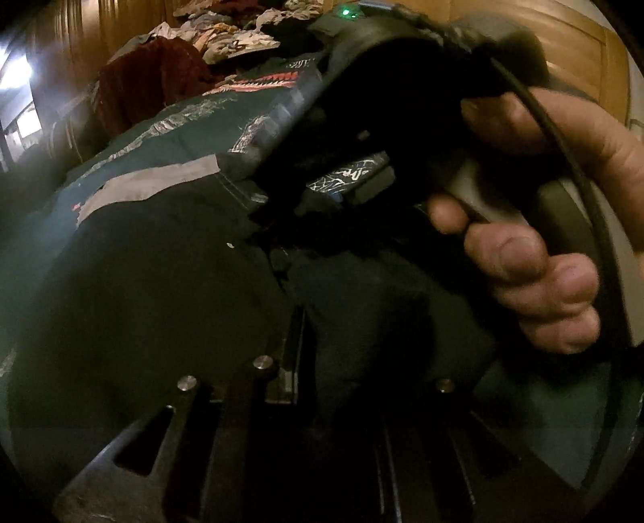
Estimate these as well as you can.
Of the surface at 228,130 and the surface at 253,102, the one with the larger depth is the surface at 253,102.
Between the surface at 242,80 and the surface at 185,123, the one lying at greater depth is the surface at 242,80.
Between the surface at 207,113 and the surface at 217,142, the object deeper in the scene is the surface at 207,113.
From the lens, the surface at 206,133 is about 41.4 cm away.
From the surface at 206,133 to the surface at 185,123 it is 20.6 cm.
